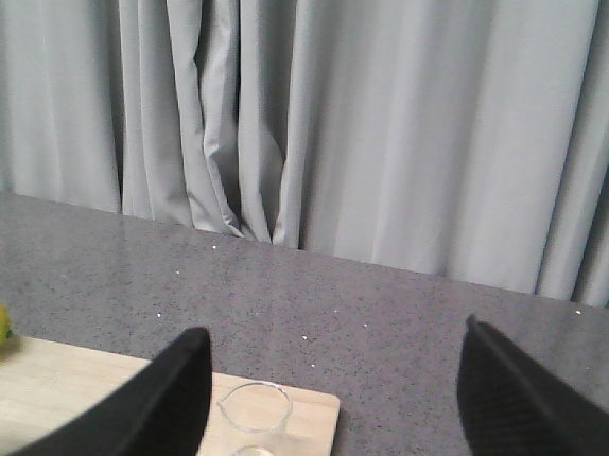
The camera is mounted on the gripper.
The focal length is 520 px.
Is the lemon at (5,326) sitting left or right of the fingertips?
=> Left.
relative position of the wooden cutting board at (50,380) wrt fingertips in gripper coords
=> Left 24.4 centimeters, then down 21.1 centimeters, then forward 27.1 centimeters.
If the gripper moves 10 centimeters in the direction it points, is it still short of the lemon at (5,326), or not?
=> Yep.
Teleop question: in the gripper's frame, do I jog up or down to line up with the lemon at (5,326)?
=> Down.
